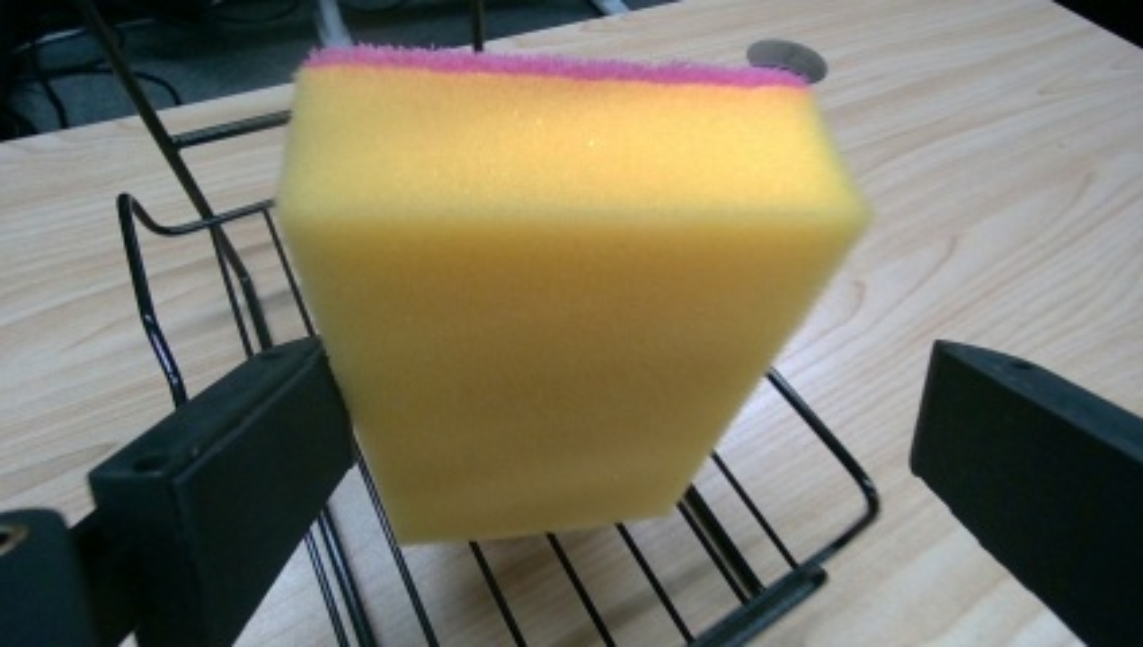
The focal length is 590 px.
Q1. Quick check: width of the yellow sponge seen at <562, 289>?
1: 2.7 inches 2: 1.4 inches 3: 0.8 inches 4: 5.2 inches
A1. 1: 2.7 inches

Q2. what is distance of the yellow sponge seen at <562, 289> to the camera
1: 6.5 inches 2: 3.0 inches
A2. 2: 3.0 inches

